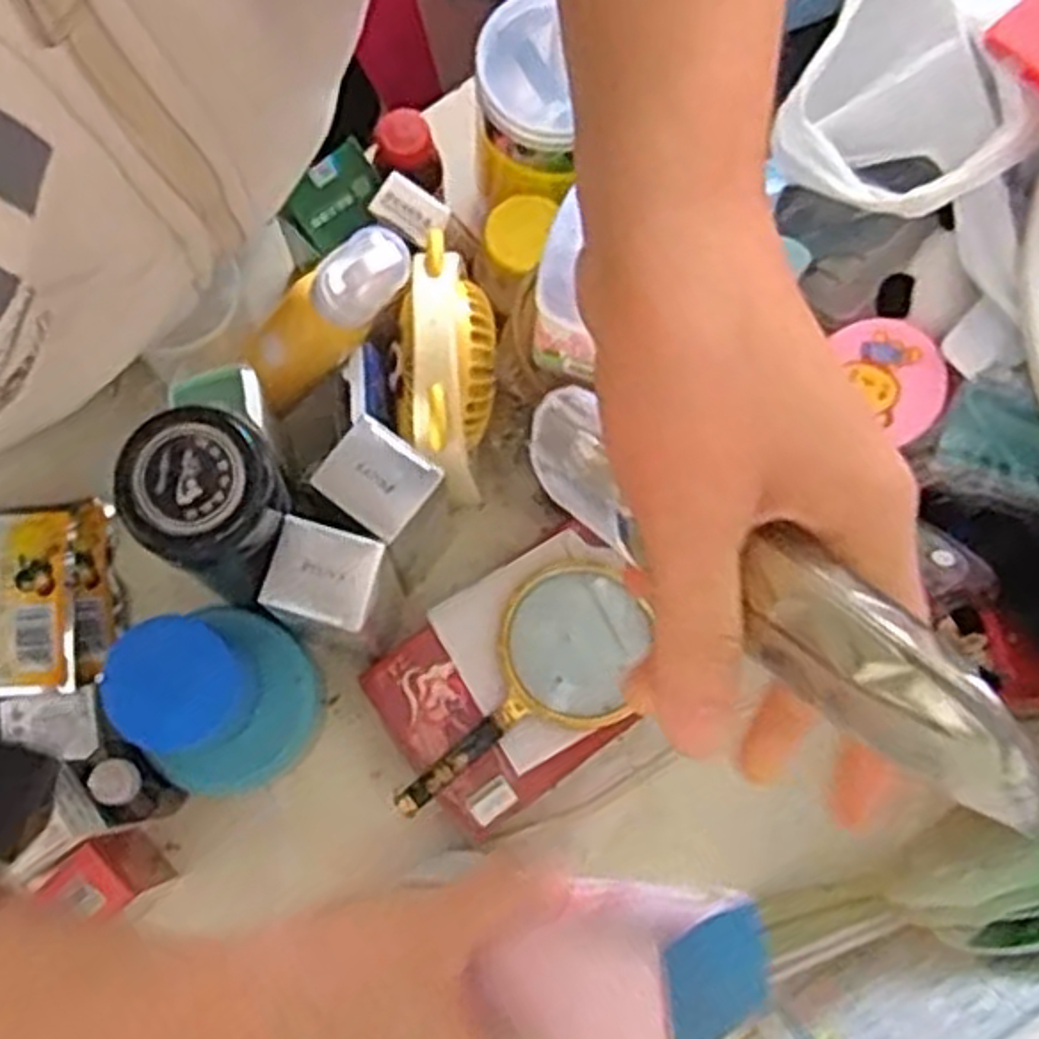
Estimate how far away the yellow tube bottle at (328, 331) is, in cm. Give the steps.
Endpoints: (404, 239), (259, 384)
Actual size ≈ 10.3 cm
Apparent size = √((404 − 259)² + (384 − 239)²) = 205 px
Focal length ≈ 1100 px
Depth = focal length × actual size / apparent size = 1100 × 10.3 / 205 = 55.3 cm
